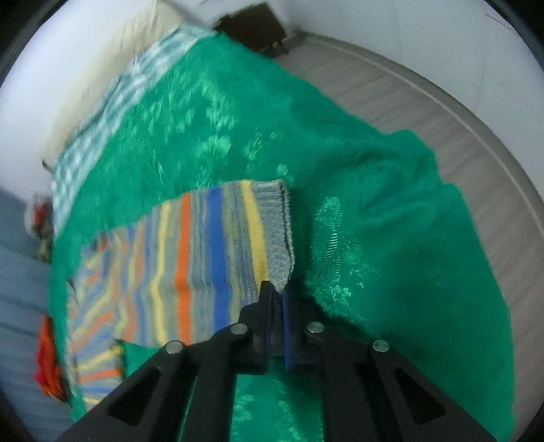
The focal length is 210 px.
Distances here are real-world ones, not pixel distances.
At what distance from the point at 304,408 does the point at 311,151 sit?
0.15m

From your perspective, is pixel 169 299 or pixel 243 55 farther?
pixel 243 55

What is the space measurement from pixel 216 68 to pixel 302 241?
1.067ft

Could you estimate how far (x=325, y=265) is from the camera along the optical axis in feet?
0.35

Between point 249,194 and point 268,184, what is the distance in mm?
17

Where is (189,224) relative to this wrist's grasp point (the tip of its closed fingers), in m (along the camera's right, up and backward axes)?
(-0.063, 0.045, -0.015)

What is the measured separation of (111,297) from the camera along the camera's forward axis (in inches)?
8.17

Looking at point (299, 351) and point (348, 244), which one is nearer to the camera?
point (299, 351)

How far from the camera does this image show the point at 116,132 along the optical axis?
0.59 meters

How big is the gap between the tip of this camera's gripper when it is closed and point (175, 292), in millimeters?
76

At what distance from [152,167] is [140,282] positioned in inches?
6.28

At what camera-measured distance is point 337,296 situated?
0.323 ft

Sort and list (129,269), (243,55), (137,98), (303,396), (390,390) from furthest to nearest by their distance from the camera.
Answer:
(137,98) → (243,55) → (129,269) → (303,396) → (390,390)

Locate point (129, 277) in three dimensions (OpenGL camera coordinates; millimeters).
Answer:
(-159, -45, -188)

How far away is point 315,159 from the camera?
0.12 meters

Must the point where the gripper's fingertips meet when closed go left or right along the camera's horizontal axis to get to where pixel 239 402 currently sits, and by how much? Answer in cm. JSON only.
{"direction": "left", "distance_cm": 2.4}

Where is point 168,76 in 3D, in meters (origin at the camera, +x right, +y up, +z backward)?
(-0.338, 0.508, -0.463)

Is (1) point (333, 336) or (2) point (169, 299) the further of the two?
(2) point (169, 299)

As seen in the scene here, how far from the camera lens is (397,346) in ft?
0.26

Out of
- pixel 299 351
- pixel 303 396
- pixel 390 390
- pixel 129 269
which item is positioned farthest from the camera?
pixel 129 269

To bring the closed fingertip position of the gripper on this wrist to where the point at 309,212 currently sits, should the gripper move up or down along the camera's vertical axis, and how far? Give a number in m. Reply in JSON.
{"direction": "up", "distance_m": 0.049}

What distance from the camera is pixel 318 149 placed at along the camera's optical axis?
0.12m

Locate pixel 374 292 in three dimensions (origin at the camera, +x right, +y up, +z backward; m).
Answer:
(0.048, -0.027, -0.091)

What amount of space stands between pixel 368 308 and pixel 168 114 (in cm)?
37.8

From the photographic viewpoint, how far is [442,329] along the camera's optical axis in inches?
2.72

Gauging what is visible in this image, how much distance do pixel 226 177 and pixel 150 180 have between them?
0.15 meters

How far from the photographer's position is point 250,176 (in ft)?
0.45
